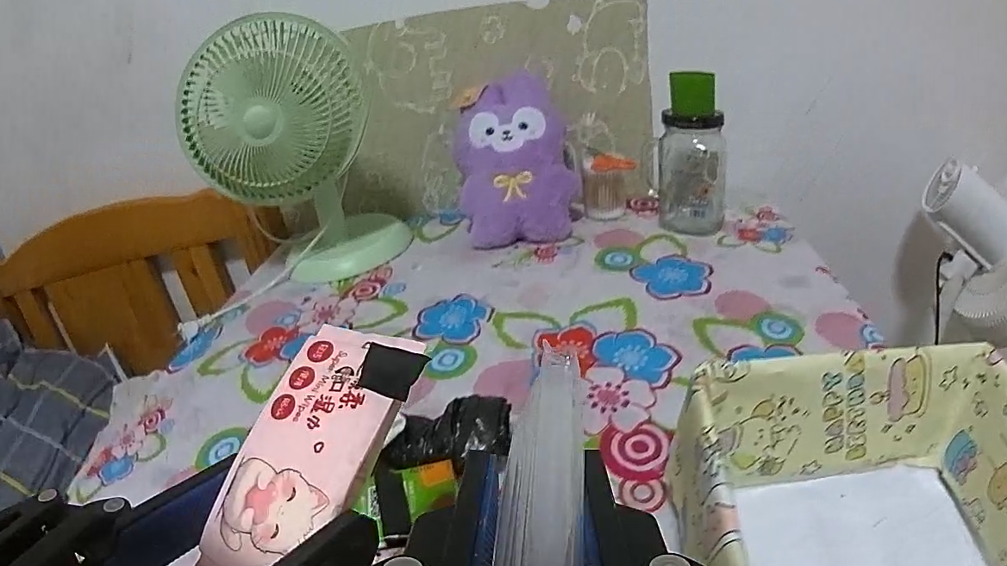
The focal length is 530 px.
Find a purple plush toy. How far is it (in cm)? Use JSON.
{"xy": [518, 192], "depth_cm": 58.5}
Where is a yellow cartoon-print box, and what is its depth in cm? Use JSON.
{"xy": [954, 410], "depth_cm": 24.2}
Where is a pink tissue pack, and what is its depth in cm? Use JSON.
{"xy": [312, 444], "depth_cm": 13.4}
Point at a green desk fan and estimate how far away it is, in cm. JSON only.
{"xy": [269, 95], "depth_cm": 43.8}
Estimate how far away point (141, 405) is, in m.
0.43
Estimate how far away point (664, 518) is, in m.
0.29
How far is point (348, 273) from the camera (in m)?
0.60
